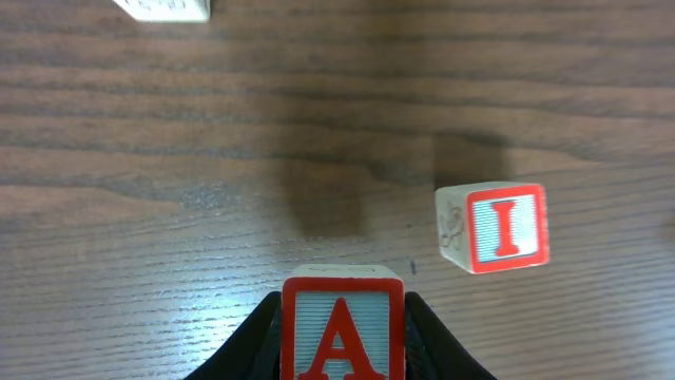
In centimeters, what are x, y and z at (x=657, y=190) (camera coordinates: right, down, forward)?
(15.0, 0.0, 16.0)

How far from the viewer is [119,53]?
0.442 feet

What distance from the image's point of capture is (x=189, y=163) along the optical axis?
140 millimetres

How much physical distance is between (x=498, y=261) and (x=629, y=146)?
0.095 metres

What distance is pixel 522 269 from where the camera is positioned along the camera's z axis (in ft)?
0.512

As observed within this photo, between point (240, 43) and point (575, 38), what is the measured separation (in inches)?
5.77

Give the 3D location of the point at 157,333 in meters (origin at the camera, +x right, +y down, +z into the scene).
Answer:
(-0.077, 0.060, 0.143)

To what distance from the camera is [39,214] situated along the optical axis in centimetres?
13.5

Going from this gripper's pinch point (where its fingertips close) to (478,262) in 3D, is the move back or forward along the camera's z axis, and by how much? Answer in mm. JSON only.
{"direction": "forward", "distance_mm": 28}

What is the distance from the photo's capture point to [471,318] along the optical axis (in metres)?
0.155

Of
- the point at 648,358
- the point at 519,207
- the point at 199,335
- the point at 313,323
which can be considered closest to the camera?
the point at 313,323

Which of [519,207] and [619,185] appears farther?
[619,185]

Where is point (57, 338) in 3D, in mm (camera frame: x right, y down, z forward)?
(-116, 61, 139)

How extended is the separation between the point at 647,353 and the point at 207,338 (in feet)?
0.678

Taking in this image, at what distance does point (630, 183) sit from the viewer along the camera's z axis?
0.158 m

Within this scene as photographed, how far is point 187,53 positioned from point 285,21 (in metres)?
0.042

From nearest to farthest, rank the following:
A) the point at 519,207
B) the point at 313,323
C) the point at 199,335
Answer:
the point at 313,323 → the point at 519,207 → the point at 199,335

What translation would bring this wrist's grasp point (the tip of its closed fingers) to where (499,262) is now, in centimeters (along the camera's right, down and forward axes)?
(5.9, -0.7, 2.9)

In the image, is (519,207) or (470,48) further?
(470,48)

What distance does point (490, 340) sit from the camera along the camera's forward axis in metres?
0.157

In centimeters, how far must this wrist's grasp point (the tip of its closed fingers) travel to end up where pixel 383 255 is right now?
5.8

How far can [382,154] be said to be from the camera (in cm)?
14.7

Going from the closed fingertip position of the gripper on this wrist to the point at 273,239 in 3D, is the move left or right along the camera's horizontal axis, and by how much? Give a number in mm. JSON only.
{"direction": "left", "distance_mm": 27}

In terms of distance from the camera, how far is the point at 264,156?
14.2 cm

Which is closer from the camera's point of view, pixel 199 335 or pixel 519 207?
pixel 519 207

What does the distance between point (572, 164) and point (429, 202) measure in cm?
6.9

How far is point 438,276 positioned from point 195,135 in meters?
0.120
